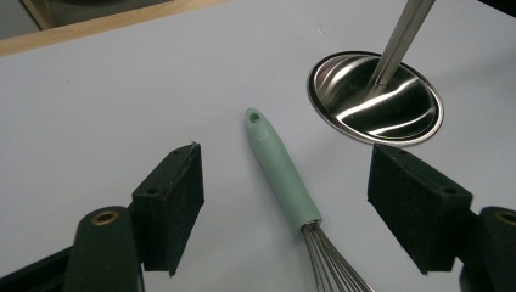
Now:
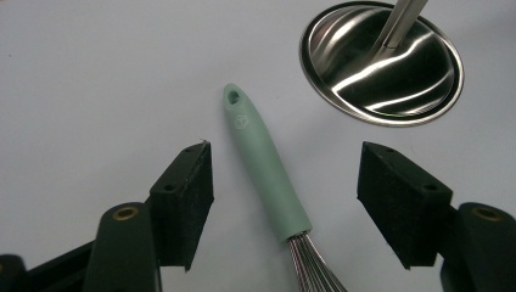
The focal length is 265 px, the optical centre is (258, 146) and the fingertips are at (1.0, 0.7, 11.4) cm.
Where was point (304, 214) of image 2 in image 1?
[315, 206]
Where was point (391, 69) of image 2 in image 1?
[384, 103]
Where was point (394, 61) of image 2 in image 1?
[387, 97]
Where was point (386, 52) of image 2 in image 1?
[378, 89]
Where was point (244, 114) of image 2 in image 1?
[264, 130]
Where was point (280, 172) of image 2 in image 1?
[294, 173]
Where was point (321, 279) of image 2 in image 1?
[340, 271]
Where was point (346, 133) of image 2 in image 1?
[349, 149]
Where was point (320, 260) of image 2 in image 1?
[337, 252]
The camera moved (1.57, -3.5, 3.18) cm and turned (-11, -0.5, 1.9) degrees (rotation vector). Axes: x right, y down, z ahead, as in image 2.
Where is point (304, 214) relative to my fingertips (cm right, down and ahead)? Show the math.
Same point in image 1: (315, 206)
Lens distortion: small
Without the rotation = (315, 206) rotated by (11, 0.5, -1.9) degrees = (317, 152)
Shift in y = 152 - 214 = -62 px
Pixels from centre = 152 - 146 = 6 px
Depth = (focal length * move down - pixels from centre * move ahead) / shift = (265 * (-3.5) - 6 * 3.18) / (-62) = (-927.5 - 19.08) / (-62) = -946.58 / (-62) = 15.3 cm
Right of the camera = (x - centre x) * depth / focal length = (304 - 258) * 15.3 / 265 = 2.7 cm
Down from the camera = (y - centre y) * depth / focal length = (214 - 146) * 15.3 / 265 = 3.9 cm
Offset = (right, down, depth) - fingertips = (2.7, 3.9, 15.3) - (1.0, 0.7, 11.4) = (1.7, 3.2, 3.9) cm
Would closing now pinch that exact spot? no
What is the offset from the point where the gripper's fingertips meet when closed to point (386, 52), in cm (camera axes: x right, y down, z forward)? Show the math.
Same point in image 1: (378, 89)
Lens distortion: small
Without the rotation = (378, 89) rotated by (11, 0.5, -1.9) degrees = (386, 28)
Shift in y = 28 - 52 = -24 px
Pixels from centre = 28 - 146 = -118 px
Depth = (focal length * move down - pixels from centre * move ahead) / shift = (265 * (-3.5) - (-118) * 3.18) / (-24) = (-927.5 - (-375.24)) / (-24) = -552.26 / (-24) = 23.0 cm
Right of the camera = (x - centre x) * depth / focal length = (386 - 258) * 23.0 / 265 = 11.1 cm
Down from the camera = (y - centre y) * depth / focal length = (52 - 146) * 23.0 / 265 = -8.2 cm
Offset = (right, down, depth) - fingertips = (11.1, -8.2, 23.0) - (1.0, 0.7, 11.4) = (10.1, -8.9, 11.6) cm
Would closing now pinch that exact spot? no
